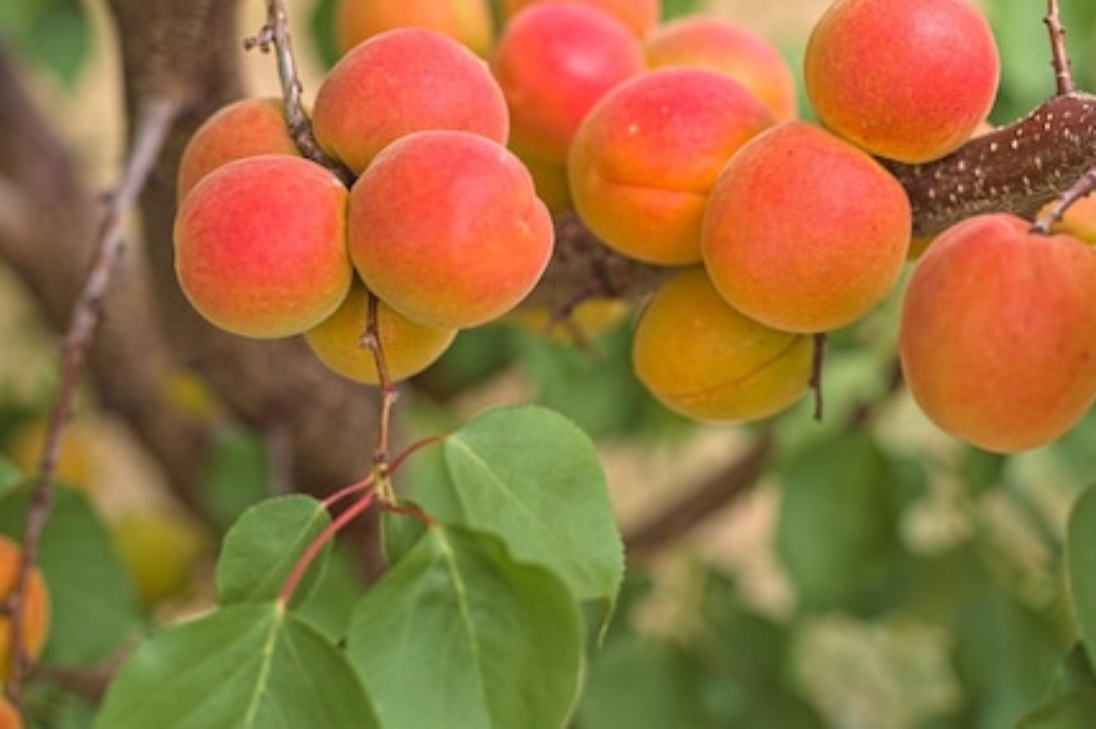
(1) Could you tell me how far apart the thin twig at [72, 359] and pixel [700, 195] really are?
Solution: 7in or so.
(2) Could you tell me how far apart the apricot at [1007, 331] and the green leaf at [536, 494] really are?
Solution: 4in or so.
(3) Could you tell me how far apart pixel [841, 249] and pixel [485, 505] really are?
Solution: 4in or so.
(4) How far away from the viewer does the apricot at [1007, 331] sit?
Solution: It's 22in away.
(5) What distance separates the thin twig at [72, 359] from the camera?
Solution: Looks like 26in.
